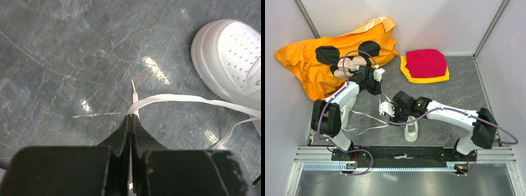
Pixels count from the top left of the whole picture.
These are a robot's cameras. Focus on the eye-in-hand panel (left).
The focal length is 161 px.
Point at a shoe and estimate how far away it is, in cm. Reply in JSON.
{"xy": [234, 57], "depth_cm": 19.6}
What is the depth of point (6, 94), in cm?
20.6
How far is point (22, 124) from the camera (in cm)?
21.6
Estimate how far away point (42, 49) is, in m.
0.205
